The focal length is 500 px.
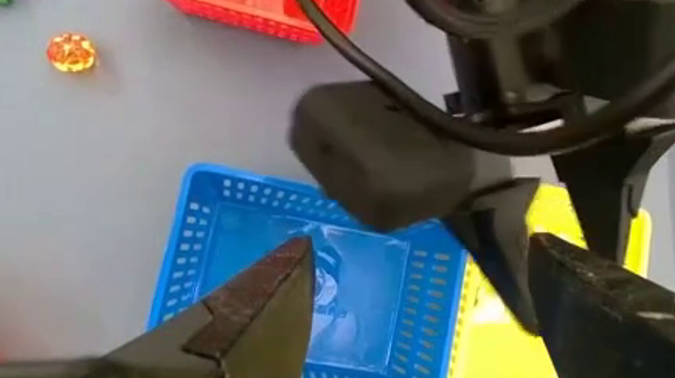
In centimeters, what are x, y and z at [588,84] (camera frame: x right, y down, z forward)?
(8.2, -3.4, 15.7)

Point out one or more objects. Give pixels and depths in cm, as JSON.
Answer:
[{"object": "blue basket", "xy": [328, 288], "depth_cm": 31.0}, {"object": "orange pumpkin", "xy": [70, 53], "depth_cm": 28.4}]

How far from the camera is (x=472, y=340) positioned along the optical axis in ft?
1.06

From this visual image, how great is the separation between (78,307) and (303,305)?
0.779ft

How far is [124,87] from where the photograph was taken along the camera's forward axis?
29.9 centimetres

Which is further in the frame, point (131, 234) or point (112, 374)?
point (131, 234)

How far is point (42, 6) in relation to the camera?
0.963ft

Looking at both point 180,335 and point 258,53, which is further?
point 258,53

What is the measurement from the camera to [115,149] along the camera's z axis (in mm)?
295

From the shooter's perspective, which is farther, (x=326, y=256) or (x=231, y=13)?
(x=326, y=256)

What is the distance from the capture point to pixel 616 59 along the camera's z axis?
144 millimetres

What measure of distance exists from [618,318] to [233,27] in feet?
0.95

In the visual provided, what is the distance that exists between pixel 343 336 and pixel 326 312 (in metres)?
0.02

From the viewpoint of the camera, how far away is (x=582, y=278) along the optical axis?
0.08 meters

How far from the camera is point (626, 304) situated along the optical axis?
0.229ft

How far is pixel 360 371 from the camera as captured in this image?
1.012 feet

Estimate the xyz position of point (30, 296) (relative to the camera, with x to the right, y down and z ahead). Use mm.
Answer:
(-164, 58, 281)
